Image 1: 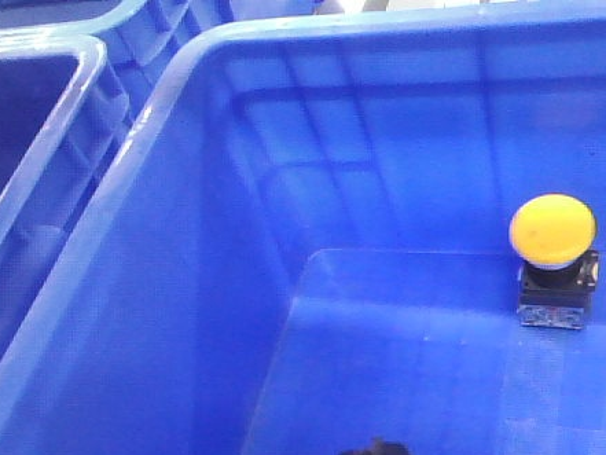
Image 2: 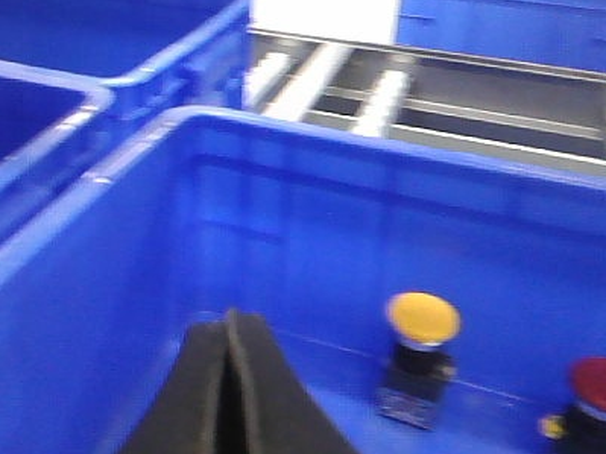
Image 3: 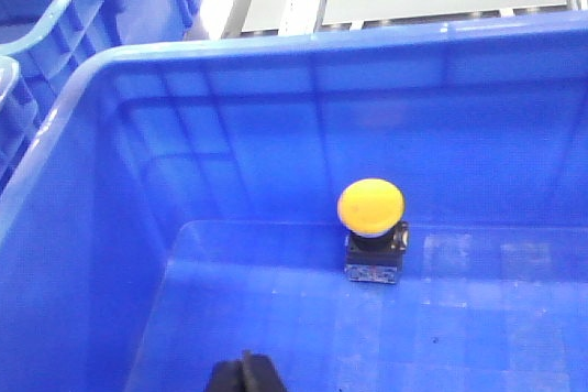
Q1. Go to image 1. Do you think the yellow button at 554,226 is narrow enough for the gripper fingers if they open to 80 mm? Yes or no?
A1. Yes

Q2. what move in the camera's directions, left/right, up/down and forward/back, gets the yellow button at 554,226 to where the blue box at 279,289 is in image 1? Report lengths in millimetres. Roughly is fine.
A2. 136 mm to the left, 25 mm down, 94 mm forward

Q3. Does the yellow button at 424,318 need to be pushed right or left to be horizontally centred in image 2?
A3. Left

